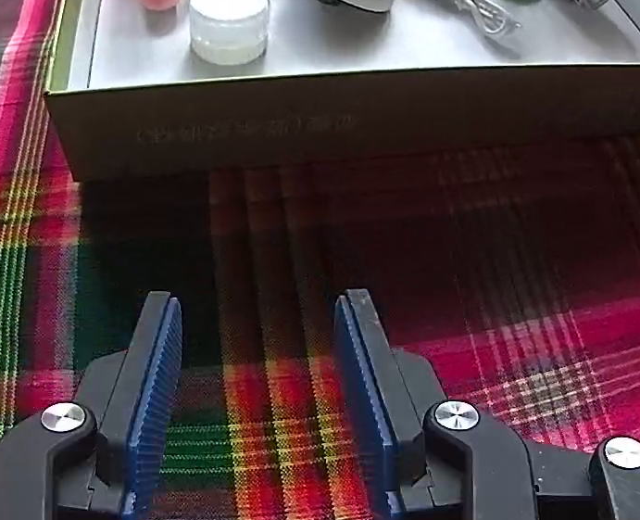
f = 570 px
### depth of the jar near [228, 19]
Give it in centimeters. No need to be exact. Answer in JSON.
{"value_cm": 17}

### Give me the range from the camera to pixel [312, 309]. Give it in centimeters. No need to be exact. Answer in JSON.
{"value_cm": 15}

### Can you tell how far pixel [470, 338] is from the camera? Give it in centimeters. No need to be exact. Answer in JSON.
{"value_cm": 14}

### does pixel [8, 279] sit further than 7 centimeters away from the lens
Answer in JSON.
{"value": true}

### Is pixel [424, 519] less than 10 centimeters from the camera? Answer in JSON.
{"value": true}

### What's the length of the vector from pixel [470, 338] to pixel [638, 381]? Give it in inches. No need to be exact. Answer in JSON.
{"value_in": 2}

